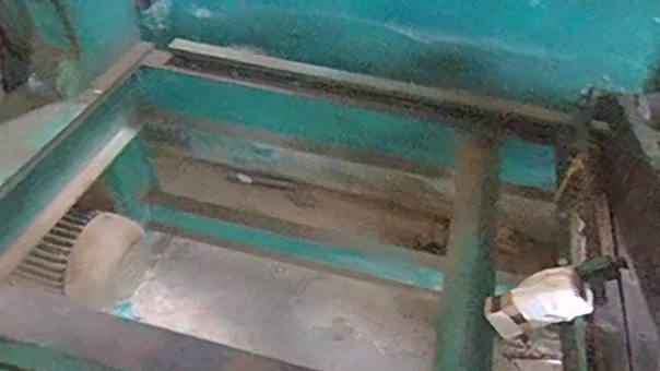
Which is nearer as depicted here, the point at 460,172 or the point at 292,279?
the point at 460,172

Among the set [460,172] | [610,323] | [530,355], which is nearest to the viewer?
[610,323]

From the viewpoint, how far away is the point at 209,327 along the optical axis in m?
1.77

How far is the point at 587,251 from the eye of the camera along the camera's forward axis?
93.4 cm

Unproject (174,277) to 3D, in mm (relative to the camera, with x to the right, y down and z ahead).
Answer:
(-450, 267, 1790)

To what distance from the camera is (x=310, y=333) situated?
1770 millimetres

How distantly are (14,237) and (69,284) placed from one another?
0.19 metres

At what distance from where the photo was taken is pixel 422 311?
5.659ft

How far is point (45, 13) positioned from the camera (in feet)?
3.66

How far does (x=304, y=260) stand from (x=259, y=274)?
0.456 feet

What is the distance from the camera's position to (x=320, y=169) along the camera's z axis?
1.99m

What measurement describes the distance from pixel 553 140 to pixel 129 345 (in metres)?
0.89

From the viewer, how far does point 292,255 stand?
5.895ft

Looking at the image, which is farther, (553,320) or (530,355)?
(530,355)

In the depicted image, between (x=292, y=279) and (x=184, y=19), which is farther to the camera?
(x=184, y=19)

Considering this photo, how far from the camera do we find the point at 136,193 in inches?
68.35

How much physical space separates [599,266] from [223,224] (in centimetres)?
120.1

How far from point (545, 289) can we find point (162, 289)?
124.1 centimetres

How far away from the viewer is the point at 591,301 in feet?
2.69

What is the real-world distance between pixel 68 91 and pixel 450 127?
0.80 meters

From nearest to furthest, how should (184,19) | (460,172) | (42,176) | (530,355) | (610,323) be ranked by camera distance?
(610,323)
(42,176)
(460,172)
(530,355)
(184,19)

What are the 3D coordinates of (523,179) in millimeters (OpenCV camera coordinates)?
(424, -13, 1354)

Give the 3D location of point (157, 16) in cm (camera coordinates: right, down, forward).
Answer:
(-55.0, -53.9, 197.9)
